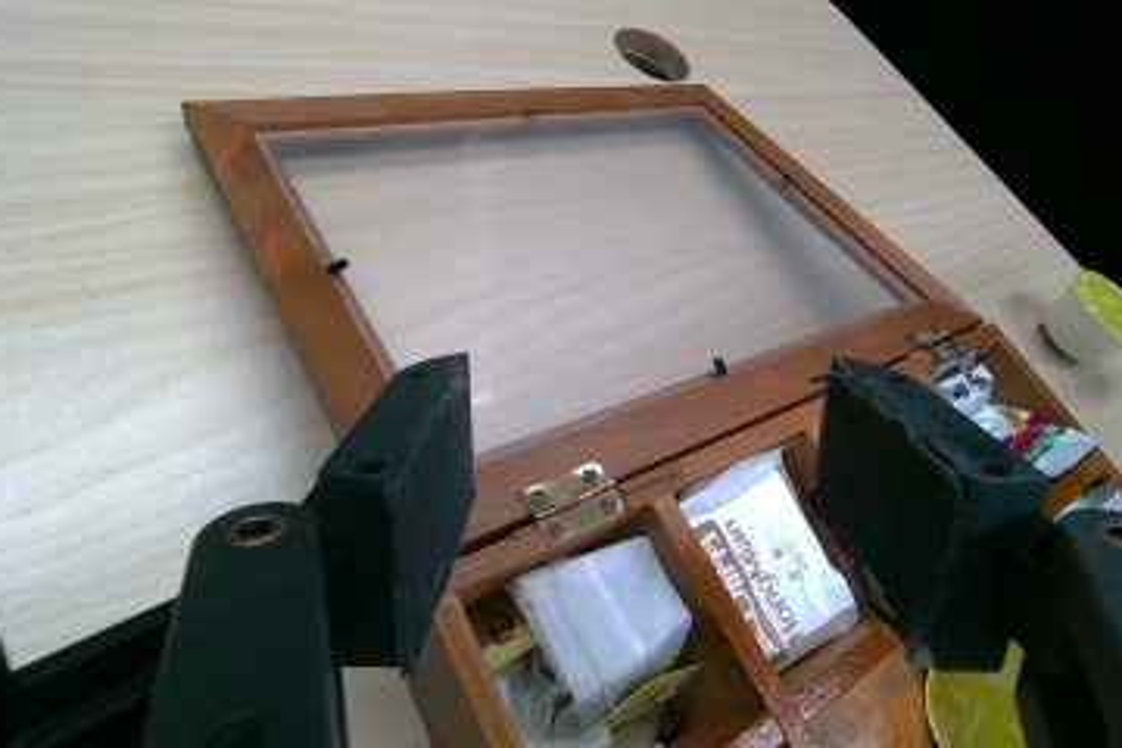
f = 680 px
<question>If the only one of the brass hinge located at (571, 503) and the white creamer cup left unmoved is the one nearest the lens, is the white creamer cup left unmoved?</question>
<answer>no</answer>
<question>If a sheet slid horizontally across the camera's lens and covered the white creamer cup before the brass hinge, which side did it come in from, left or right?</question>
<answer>right</answer>
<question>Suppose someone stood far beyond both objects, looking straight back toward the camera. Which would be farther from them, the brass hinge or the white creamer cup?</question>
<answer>the brass hinge</answer>
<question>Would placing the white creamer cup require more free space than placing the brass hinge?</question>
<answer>yes</answer>
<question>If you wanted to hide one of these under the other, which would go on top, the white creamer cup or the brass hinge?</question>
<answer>the white creamer cup</answer>
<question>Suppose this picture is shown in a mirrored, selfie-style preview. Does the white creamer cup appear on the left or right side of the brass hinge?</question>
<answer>left</answer>
